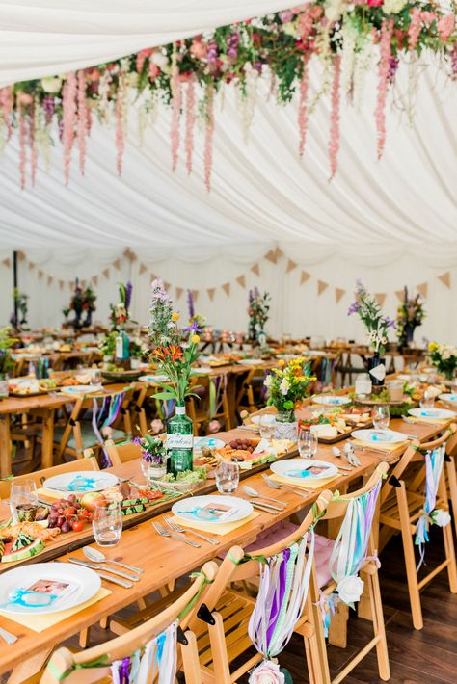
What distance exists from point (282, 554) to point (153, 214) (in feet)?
25.9

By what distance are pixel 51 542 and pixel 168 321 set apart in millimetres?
914

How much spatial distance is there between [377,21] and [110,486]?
11.9 ft

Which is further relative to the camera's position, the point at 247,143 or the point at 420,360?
the point at 420,360

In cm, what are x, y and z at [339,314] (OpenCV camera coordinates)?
(182, -45, 994)

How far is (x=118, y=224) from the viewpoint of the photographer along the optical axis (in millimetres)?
10055

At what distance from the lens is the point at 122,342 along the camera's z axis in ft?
16.4

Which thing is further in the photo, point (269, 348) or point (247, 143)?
point (269, 348)

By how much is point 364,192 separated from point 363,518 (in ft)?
17.3

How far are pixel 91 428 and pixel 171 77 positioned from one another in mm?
2958

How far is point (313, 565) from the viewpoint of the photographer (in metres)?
2.18

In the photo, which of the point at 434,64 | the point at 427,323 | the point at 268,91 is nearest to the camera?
the point at 434,64

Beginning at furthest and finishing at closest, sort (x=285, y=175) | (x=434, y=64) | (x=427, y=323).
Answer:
(x=427, y=323), (x=285, y=175), (x=434, y=64)

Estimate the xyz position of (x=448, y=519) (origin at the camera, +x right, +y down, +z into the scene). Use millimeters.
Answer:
(1071, 865, 2955)

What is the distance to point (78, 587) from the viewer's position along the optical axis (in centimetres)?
154

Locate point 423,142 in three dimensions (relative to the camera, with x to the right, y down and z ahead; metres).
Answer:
(1.74, -1.78, 5.42)

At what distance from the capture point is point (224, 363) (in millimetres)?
6305

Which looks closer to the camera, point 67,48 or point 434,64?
point 67,48

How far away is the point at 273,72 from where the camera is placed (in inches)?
185

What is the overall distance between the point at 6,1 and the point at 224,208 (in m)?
5.67

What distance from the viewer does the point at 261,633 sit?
1771 millimetres

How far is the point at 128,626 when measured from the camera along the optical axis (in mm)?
1918

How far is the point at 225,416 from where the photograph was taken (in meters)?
5.79
